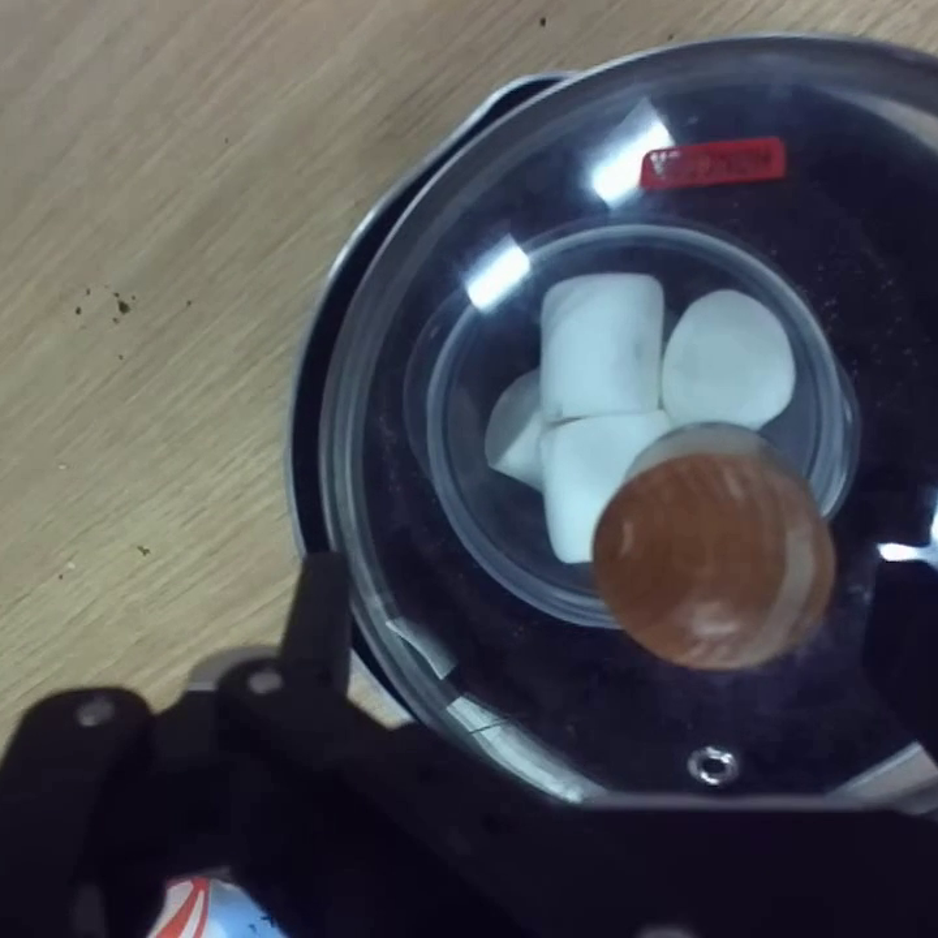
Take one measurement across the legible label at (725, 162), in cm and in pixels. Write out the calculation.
Actual size ≈ 2.6 cm
Edges: (641, 170), (785, 157)
Size in pixels = √((785 - 641)² + (170 - 157)²) = 145 px
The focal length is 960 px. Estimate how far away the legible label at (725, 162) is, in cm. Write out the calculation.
Depth = focal length · actual size / size in pixels = 960 · 2.6 / 145 = 17.2 cm
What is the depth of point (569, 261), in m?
0.197
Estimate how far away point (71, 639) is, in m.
0.327
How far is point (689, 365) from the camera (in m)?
0.199
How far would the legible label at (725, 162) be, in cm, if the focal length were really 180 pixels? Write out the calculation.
Depth = focal length · actual size / size in pixels = 180 · 2.6 / 145 = 3.2 cm
